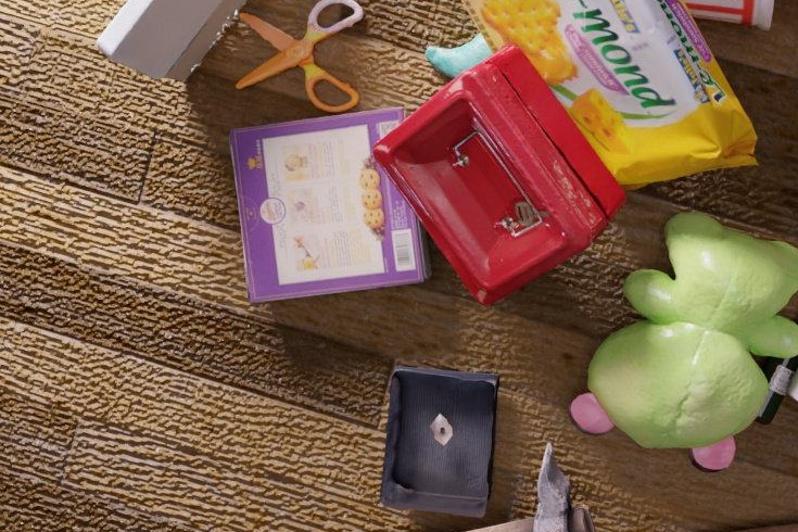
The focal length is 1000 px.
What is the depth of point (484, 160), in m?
0.707
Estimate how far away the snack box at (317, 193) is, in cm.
81.8
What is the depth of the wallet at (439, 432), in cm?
81.7
